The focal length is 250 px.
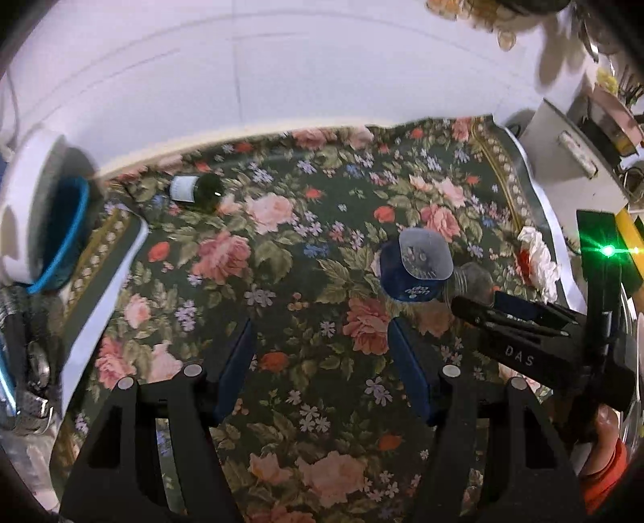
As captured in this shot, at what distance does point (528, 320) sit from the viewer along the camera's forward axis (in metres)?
0.159

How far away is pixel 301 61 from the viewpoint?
0.210m

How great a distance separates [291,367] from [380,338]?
0.081 meters

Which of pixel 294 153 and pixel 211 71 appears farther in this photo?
pixel 294 153

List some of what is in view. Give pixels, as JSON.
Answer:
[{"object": "white appliance", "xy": [564, 149]}, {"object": "blue-rimmed liner", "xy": [52, 225]}, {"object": "dark green glass bottle", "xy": [197, 193]}]

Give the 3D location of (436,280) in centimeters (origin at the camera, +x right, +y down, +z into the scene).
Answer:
(9.7, 1.8, 19.6)

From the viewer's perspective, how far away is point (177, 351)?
17.9 centimetres

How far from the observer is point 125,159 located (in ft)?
0.767

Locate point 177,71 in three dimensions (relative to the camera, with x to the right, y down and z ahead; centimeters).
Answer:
(-15.5, -20.2, 17.3)

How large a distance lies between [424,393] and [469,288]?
0.539ft

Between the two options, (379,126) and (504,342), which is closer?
(504,342)

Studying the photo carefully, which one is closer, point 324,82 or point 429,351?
point 429,351

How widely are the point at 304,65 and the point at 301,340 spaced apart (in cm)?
28.6

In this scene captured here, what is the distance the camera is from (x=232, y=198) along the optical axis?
267mm

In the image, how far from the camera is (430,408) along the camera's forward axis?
0.060 m

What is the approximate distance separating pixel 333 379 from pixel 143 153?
0.345 m

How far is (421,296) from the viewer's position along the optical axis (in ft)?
0.713

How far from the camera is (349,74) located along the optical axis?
0.771ft
